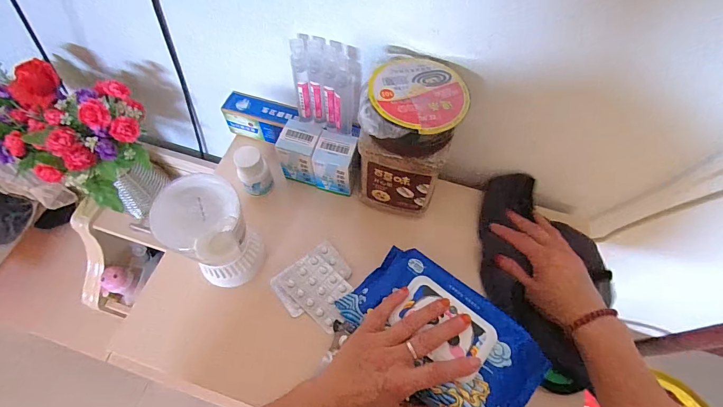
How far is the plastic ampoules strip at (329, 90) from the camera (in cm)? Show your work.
Edge pixels: (330, 39), (330, 128)
Actual size ≈ 10.1 cm
Size in the image = 128 - 39 = 89 px
Focal length ≈ 370 px
Distance from the camera = focal length * actual size / size in the image = 370 * 10.1 / 89 = 42.0 cm
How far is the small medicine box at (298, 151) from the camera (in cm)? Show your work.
Edge pixels: (298, 117), (298, 181)
Actual size ≈ 8.1 cm
Size in the image = 181 - 117 = 64 px
Distance from the camera = focal length * actual size / size in the image = 370 * 8.1 / 64 = 46.8 cm
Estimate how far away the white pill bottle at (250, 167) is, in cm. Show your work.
Edge pixels: (240, 146), (264, 194)
Actual size ≈ 6.5 cm
Size in the image = sqrt((264 - 240)^2 + (194 - 146)^2) = 54 px
Distance from the camera = focal length * actual size / size in the image = 370 * 6.5 / 54 = 44.5 cm
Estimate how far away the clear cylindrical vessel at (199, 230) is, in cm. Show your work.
Edge pixels: (159, 191), (258, 269)
Actual size ≈ 13.1 cm
Size in the image = sqrt((258 - 159)^2 + (269 - 191)^2) = 126 px
Distance from the camera = focal length * actual size / size in the image = 370 * 13.1 / 126 = 38.5 cm
